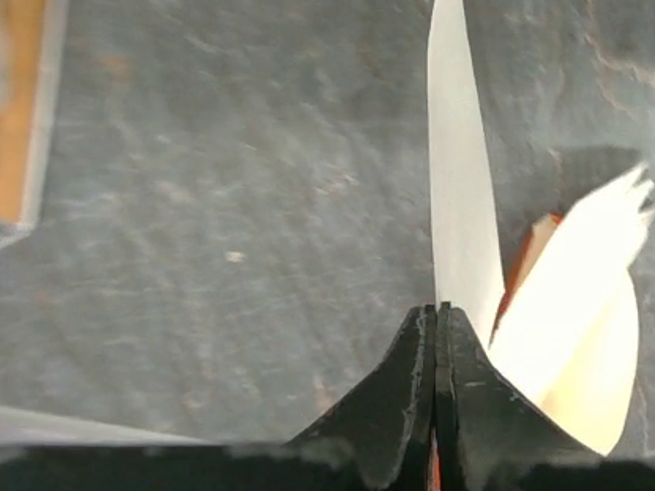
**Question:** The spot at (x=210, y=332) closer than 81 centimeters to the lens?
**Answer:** Yes.

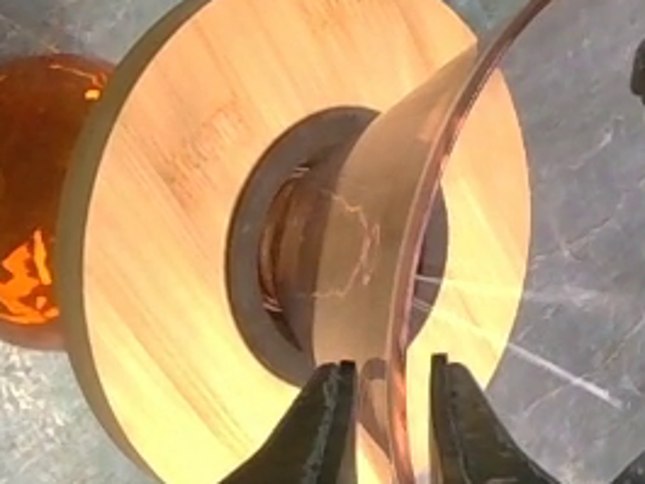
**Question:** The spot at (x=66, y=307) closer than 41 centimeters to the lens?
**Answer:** Yes.

